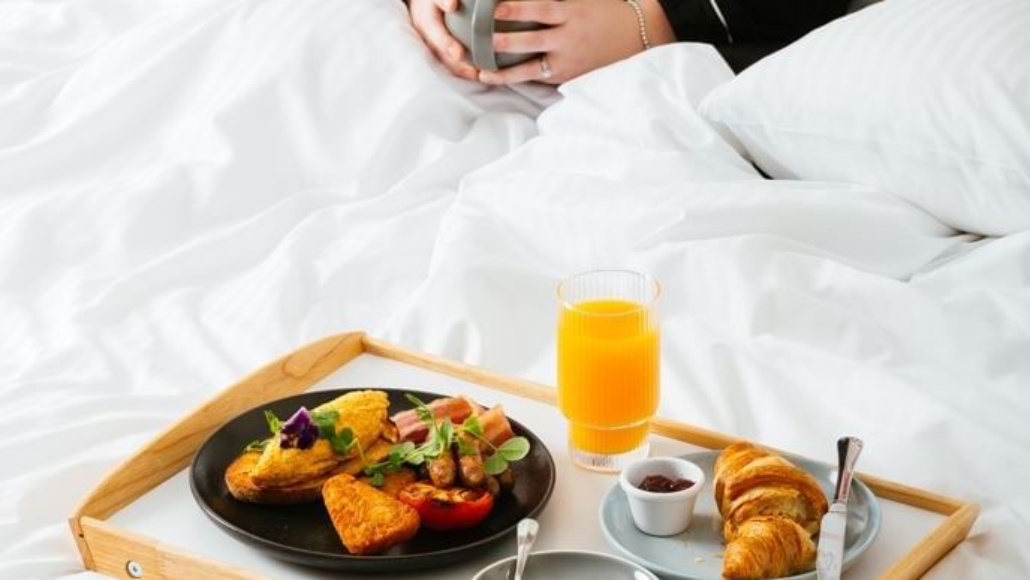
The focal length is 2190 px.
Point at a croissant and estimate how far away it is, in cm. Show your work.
Location: (764, 489)
Endpoints: (714, 474), (825, 507)
Apparent size = √((825 - 714)² + (507 - 474)²) = 116 px
Real size ≈ 7.7 cm
Depth = focal length · real size / apparent size = 2190 · 7.7 / 116 = 145.4 cm
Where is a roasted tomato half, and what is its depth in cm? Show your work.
Location: (448, 505)
Endpoints: (397, 498), (491, 508)
Apparent size = √((491 - 397)² + (508 - 498)²) = 95 px
Real size ≈ 6.3 cm
Depth = focal length · real size / apparent size = 2190 · 6.3 / 95 = 145.2 cm
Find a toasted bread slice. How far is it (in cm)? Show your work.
Location: (297, 489)
Endpoints: (229, 489), (388, 453)
Apparent size = √((388 - 229)² + (489 - 453)²) = 163 px
Real size ≈ 11.1 cm
Depth = focal length · real size / apparent size = 2190 · 11.1 / 163 = 149.1 cm
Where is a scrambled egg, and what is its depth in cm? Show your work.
Location: (322, 453)
Endpoints: (258, 484), (388, 400)
Apparent size = √((388 - 258)² + (484 - 400)²) = 155 px
Real size ≈ 10.6 cm
Depth = focal length · real size / apparent size = 2190 · 10.6 / 155 = 149.8 cm
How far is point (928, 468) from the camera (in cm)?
156.3
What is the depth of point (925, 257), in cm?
183.3
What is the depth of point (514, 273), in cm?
185.8
